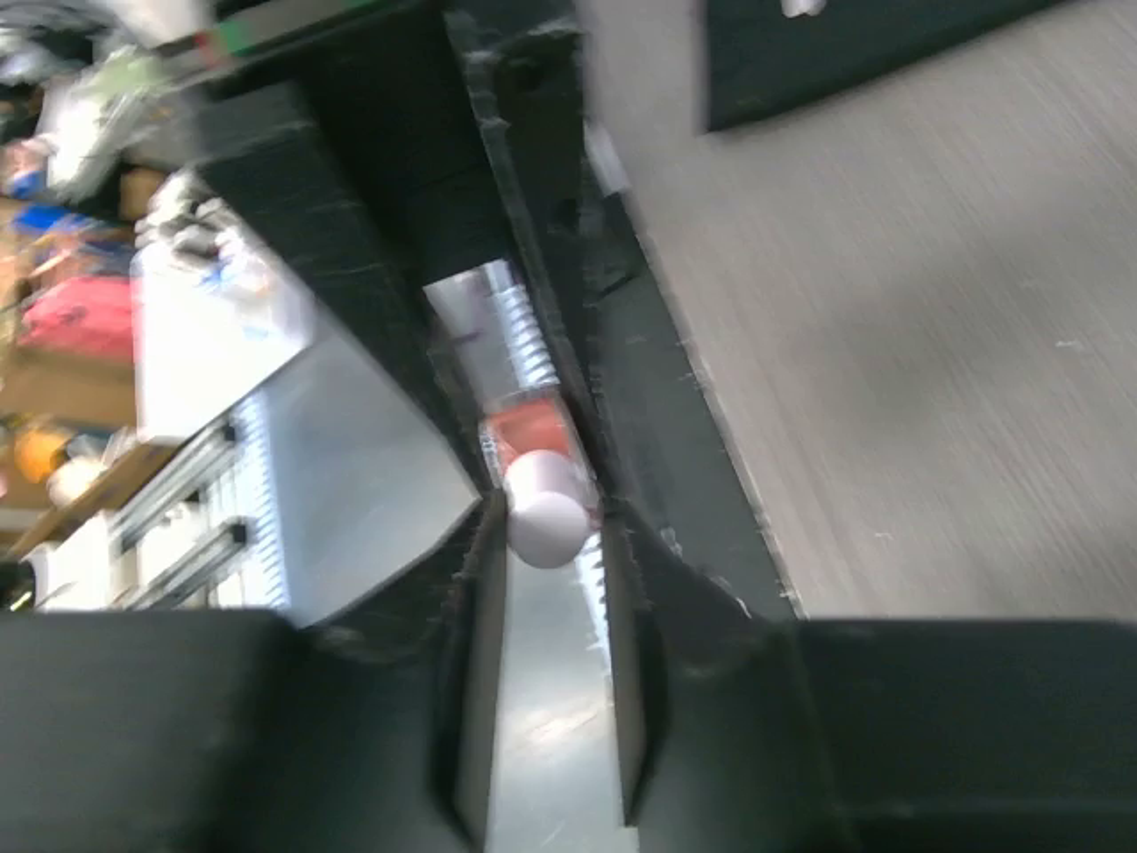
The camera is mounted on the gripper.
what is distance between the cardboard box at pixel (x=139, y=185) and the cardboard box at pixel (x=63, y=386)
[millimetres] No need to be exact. 1097mm
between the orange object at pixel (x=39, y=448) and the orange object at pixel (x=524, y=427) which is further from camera the orange object at pixel (x=39, y=448)
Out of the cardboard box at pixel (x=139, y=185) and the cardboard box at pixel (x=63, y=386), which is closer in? the cardboard box at pixel (x=139, y=185)
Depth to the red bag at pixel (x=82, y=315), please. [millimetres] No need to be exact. 2351mm
